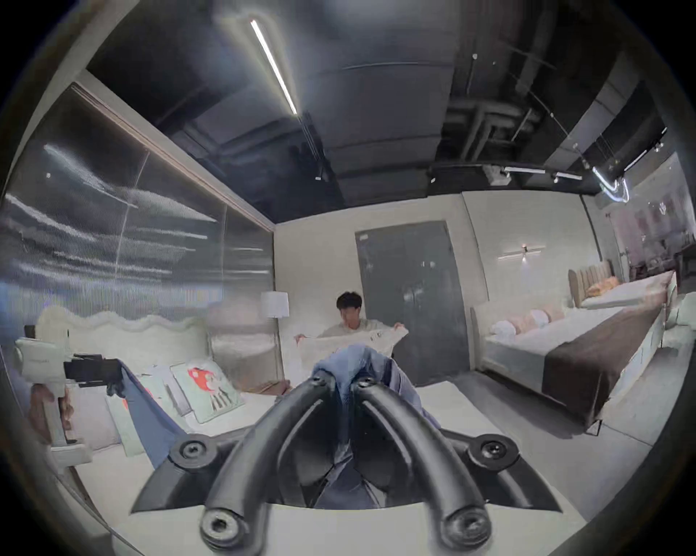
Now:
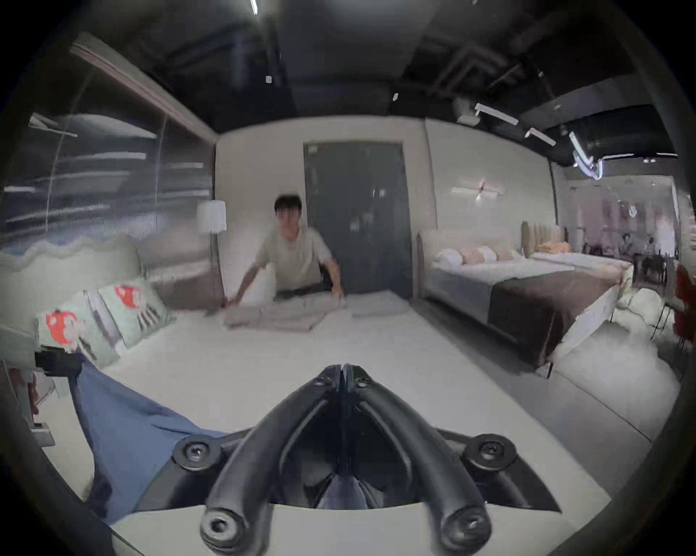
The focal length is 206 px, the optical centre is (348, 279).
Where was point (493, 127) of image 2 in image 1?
[524, 182]
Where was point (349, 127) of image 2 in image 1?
[395, 212]
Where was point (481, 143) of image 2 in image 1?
[517, 201]
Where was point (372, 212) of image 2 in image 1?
[424, 289]
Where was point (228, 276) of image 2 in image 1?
[289, 356]
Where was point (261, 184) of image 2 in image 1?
[318, 271]
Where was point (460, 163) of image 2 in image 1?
[501, 228]
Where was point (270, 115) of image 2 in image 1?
[321, 204]
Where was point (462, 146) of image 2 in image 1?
[500, 210]
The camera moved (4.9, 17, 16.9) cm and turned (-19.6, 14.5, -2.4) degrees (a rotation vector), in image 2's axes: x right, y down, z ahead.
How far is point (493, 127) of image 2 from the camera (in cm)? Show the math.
Match in image 1: (524, 182)
Lens distortion: too large to triangulate
Estimated depth ~ 252.0 cm
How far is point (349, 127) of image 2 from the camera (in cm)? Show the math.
Match in image 1: (395, 212)
Lens distortion: too large to triangulate
Estimated depth ~ 248.6 cm
